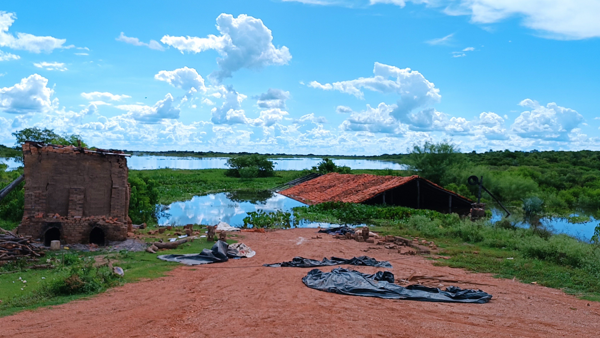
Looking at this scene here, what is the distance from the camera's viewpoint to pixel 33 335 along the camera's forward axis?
623cm

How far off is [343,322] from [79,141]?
43.1 ft

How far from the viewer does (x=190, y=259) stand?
11.9 m

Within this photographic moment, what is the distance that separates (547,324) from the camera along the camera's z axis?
7123 millimetres

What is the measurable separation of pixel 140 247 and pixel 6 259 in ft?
11.4

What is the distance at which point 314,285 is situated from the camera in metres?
9.32

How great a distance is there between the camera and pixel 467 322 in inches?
280

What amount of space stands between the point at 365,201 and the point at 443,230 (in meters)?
8.16

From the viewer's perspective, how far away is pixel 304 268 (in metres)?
11.4

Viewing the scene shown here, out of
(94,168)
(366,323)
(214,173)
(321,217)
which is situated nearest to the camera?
(366,323)

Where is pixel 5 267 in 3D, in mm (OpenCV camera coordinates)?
(-7023, 2356, 10402)

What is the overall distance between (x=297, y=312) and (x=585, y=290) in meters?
6.42

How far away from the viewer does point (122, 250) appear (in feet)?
41.0

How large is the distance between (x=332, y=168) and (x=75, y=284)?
4128 centimetres

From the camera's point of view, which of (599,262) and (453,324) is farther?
(599,262)

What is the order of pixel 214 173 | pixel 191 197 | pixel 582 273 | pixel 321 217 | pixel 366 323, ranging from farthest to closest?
pixel 214 173, pixel 191 197, pixel 321 217, pixel 582 273, pixel 366 323

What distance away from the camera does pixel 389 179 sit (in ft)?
95.7

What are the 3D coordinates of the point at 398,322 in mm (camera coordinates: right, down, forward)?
(1540, 2414, 7047)

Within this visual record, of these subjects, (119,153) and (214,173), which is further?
(214,173)

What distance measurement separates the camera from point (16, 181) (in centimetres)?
1400

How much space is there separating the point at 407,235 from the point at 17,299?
514 inches

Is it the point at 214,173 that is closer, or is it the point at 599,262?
the point at 599,262

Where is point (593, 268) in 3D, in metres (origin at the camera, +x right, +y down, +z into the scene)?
(7.02, 2.38, 10.94)
